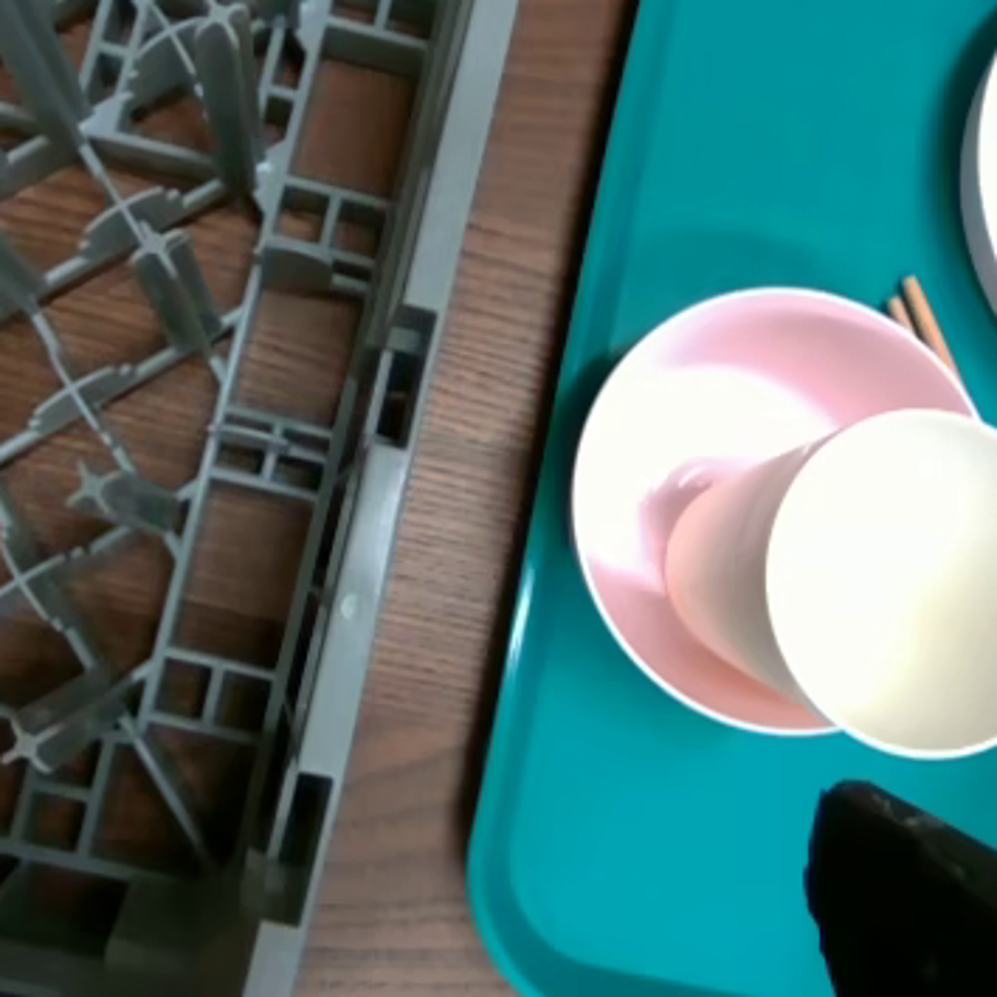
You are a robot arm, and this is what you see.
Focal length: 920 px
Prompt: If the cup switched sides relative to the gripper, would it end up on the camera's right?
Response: no

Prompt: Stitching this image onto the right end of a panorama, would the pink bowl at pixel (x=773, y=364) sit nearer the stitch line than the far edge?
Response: no

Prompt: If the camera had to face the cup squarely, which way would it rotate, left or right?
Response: right

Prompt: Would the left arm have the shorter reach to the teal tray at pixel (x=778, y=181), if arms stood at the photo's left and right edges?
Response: no

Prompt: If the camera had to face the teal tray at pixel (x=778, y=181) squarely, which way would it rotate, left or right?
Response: right

